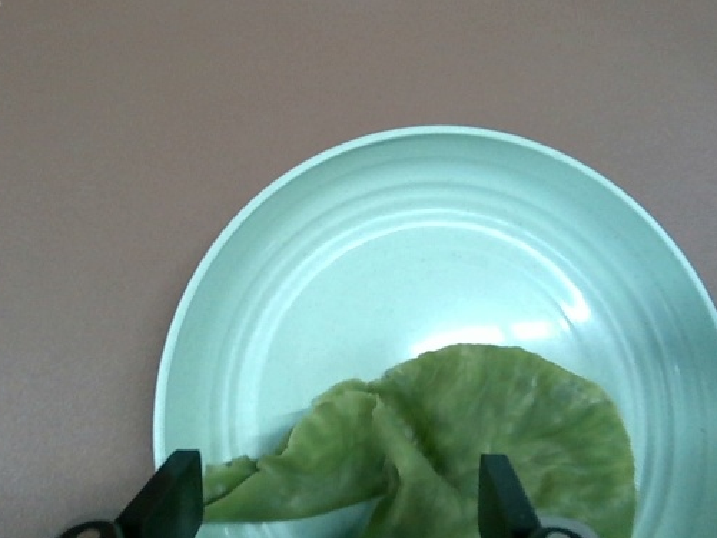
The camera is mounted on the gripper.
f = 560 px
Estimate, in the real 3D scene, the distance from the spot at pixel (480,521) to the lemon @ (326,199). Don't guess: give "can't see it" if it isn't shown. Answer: can't see it
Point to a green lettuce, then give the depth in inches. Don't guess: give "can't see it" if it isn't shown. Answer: (440,451), 7.1 in
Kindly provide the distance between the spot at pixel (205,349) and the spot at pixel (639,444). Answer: Around 6.3 in.
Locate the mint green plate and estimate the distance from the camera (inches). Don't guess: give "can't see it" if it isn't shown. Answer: (385,243), 8.2 in
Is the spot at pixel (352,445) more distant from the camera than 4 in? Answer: Yes
